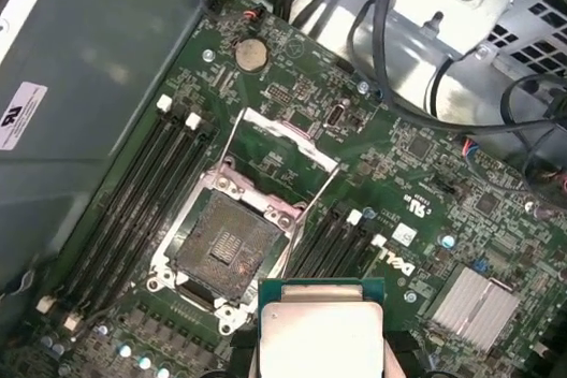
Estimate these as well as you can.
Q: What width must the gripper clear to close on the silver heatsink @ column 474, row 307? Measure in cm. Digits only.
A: 4.7
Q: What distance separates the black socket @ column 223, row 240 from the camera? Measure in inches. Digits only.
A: 11.0
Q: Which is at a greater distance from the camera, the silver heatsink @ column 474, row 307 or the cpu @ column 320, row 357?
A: silver heatsink
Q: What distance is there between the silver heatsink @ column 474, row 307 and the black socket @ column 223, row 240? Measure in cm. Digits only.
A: 16.9
